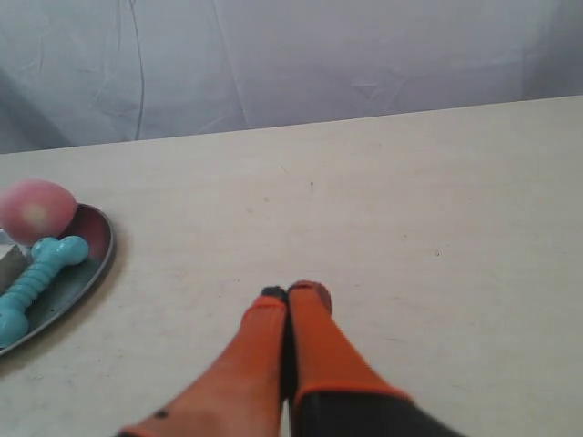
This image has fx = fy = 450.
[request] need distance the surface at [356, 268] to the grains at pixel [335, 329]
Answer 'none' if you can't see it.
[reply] none
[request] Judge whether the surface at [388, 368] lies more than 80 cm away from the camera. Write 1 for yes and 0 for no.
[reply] 0
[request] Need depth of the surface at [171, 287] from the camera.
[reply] The depth is 42.2 cm.
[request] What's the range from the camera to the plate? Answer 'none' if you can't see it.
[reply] Roughly 48.9 cm.
